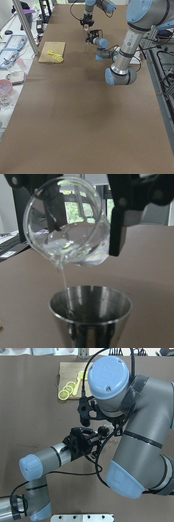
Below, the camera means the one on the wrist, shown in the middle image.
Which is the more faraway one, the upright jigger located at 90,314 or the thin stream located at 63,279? the thin stream
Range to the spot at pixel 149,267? 647 millimeters
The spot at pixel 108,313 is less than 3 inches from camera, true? no
